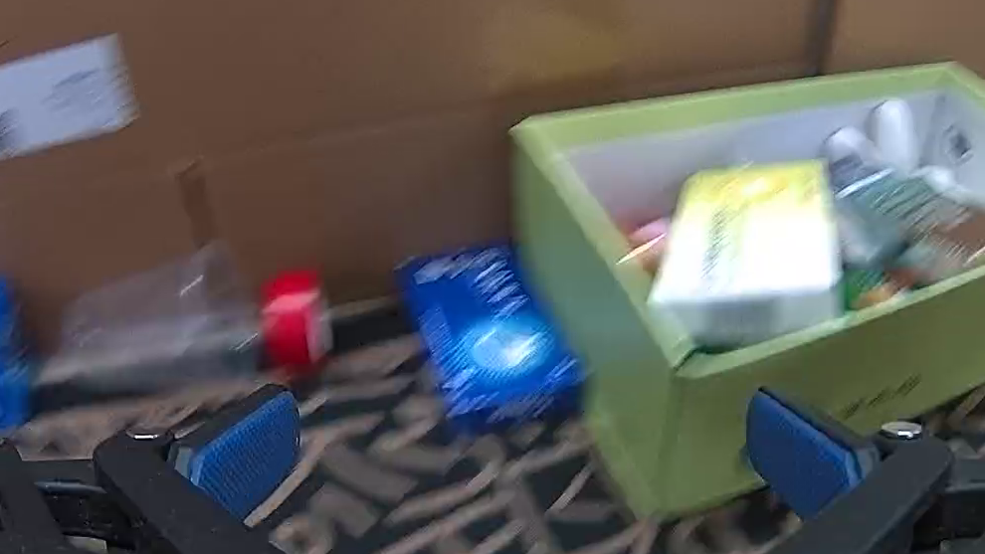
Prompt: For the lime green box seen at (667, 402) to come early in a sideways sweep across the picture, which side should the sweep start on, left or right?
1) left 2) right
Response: 2

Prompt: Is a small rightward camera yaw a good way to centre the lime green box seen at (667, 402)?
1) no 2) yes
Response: 2

